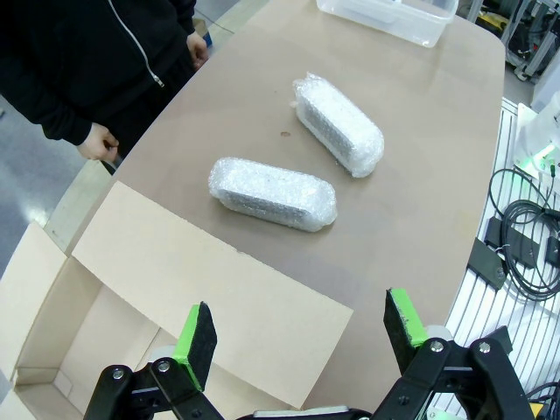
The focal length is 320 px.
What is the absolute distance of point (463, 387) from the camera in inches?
3.38

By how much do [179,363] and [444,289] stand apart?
1.407 feet

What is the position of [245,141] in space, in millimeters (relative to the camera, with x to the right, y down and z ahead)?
(-58, -122, 522)

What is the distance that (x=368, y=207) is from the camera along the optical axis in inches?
18.44

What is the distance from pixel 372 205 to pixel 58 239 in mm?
1661

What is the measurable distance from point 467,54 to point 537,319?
62.3cm

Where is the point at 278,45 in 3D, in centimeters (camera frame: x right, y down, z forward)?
(-0.2, -35.3, 60.4)

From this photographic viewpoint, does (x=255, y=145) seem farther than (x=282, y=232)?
Yes

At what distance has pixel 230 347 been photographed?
1.020 ft

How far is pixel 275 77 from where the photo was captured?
22.46 inches

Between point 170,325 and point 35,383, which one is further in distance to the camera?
point 35,383

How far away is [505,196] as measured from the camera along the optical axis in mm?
610

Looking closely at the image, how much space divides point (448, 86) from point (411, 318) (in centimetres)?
60.3

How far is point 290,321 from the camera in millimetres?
317

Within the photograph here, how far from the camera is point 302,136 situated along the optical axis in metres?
0.518

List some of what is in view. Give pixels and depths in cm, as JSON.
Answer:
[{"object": "cardboard box", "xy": [132, 288], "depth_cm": 33.7}]

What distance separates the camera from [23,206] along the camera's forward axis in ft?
4.836

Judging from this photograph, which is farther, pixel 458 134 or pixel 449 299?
pixel 458 134
